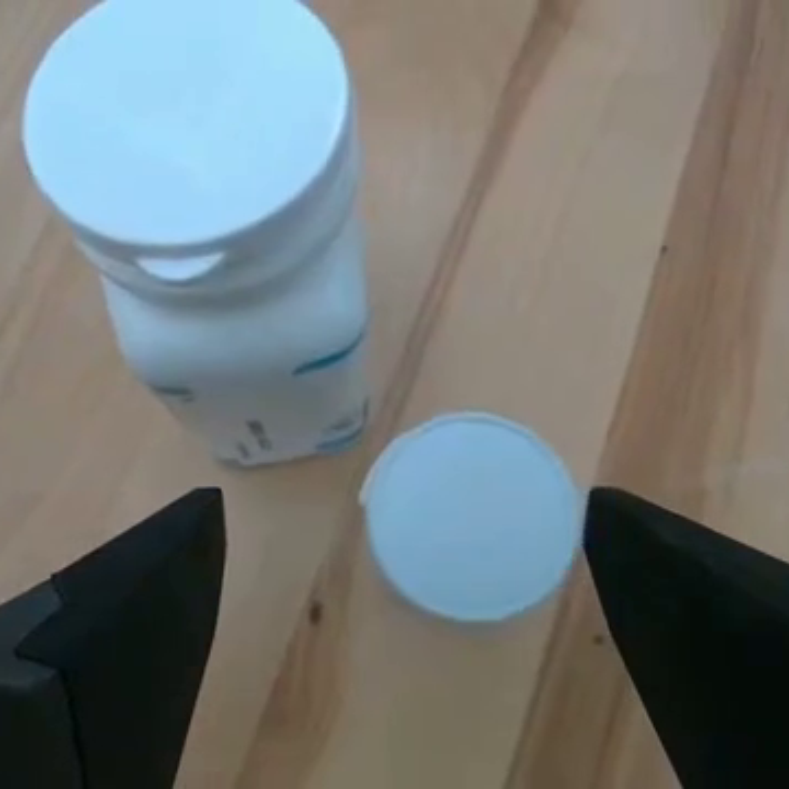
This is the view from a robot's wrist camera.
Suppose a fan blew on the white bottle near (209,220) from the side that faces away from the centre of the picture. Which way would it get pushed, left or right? Right.
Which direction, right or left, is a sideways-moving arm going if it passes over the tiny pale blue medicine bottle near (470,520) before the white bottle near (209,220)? Left.
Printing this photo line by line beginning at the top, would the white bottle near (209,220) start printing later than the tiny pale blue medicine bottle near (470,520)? No.
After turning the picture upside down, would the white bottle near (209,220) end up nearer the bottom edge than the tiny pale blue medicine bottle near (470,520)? Yes.
